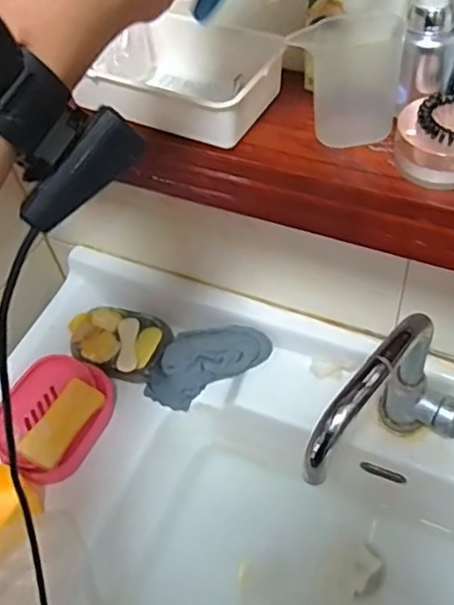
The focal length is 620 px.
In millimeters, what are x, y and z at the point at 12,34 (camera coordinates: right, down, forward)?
(-87, -109, 248)

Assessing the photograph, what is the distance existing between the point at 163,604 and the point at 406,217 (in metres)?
0.633

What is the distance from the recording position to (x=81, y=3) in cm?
25.6

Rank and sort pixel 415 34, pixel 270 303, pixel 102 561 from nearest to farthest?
pixel 415 34, pixel 102 561, pixel 270 303

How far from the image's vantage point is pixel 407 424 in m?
0.733

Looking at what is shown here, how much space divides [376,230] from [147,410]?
0.472m

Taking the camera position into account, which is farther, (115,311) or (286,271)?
(115,311)

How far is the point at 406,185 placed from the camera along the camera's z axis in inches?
16.63

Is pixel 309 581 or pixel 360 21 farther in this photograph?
pixel 309 581

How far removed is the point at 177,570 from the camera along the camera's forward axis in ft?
2.737

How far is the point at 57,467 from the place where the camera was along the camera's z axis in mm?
750

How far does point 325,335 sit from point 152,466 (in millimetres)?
279

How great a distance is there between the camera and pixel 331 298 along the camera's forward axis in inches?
30.10

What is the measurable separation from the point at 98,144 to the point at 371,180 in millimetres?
213

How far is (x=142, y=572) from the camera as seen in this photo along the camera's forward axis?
31.50 inches

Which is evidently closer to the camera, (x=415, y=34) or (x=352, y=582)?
(x=415, y=34)

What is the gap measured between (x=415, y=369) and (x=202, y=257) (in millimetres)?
331

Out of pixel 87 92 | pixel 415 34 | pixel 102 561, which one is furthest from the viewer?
pixel 102 561

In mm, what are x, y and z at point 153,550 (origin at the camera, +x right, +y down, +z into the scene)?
(-94, 319, 815)

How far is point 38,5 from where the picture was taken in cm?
25.1

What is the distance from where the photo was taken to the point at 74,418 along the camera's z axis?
785 millimetres

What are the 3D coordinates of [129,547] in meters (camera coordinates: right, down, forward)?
(-0.120, 0.303, 0.787)
